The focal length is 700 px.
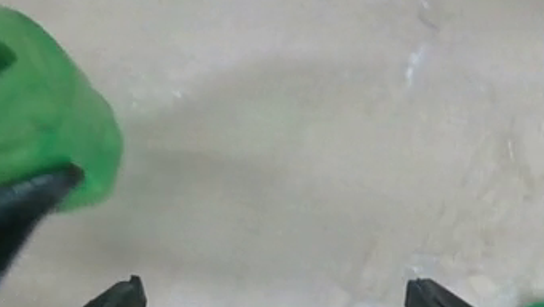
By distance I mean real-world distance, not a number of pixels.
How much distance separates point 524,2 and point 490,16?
1.7 centimetres

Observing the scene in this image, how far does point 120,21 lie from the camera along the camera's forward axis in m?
0.400

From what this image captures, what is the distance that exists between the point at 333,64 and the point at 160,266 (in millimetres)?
150

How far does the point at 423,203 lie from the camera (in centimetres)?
35.0

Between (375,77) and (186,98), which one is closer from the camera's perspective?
(375,77)

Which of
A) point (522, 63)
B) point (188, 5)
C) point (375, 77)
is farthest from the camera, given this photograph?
point (188, 5)

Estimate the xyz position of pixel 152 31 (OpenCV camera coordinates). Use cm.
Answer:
(-6.8, -7.0, 39.4)

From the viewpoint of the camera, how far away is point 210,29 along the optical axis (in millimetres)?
383

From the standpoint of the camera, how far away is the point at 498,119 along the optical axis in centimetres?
33.7

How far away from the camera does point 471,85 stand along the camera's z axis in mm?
341

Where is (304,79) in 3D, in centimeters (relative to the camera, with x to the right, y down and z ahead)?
(1.7, -3.9, 36.7)

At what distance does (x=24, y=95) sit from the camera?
23.0 centimetres

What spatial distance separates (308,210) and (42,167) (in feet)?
0.514

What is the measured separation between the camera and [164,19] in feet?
1.284

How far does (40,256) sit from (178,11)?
16.9cm

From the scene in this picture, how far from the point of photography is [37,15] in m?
0.417

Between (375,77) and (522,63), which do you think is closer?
(522,63)

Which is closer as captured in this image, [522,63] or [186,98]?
[522,63]

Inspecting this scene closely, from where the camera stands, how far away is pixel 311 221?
1.210 ft

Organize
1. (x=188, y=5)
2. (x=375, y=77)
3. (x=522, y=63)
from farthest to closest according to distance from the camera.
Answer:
(x=188, y=5) > (x=375, y=77) > (x=522, y=63)

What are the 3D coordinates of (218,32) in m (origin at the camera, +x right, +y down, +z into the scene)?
(-0.029, -0.067, 0.381)

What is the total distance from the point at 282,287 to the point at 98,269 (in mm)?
113

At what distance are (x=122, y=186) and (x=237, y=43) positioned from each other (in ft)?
0.349
